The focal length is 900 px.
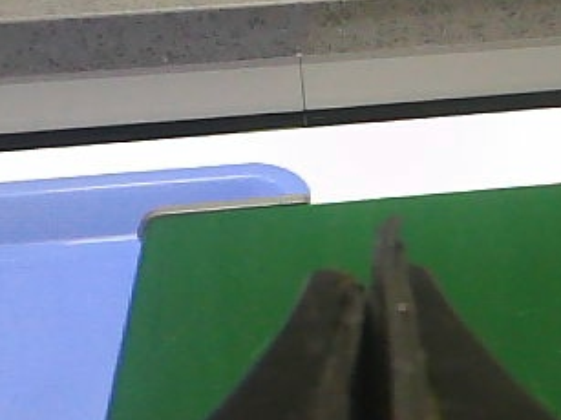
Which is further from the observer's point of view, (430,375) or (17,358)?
(17,358)

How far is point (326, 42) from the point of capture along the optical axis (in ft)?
1.838

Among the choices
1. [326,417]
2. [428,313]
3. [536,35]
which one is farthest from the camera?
[536,35]

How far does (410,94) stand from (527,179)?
10.2 cm

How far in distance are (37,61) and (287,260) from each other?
25.4cm

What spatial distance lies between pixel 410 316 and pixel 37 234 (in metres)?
0.452

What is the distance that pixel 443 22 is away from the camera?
1.805ft

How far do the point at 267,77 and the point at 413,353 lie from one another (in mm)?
502

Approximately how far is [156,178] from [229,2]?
0.118 m

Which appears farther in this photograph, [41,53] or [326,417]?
[41,53]

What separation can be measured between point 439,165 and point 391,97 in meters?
0.065

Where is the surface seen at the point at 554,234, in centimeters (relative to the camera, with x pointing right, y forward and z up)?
(12.1, 39.2, -1.1)

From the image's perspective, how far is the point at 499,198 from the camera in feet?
1.366

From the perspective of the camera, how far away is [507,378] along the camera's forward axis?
3.38 inches

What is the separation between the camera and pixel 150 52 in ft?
1.849

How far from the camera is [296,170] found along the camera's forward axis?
56.5cm

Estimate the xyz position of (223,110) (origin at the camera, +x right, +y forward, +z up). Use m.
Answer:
(-0.038, 0.599, 0.066)

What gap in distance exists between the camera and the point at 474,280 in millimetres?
376

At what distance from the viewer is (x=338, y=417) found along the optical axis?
0.078 meters

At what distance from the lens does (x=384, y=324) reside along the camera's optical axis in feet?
0.331

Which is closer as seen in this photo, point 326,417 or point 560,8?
point 326,417

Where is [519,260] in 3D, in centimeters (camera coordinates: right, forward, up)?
(10.3, 38.2, -2.2)

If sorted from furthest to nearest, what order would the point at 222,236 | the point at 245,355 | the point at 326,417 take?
1. the point at 222,236
2. the point at 245,355
3. the point at 326,417
